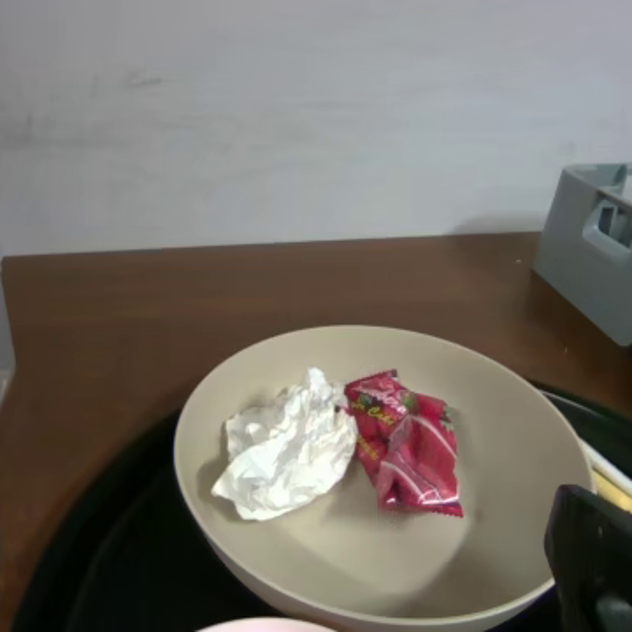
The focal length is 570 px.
**Question:** Is the white napkin small enough across to fit a 34mm opening?
**Answer:** No

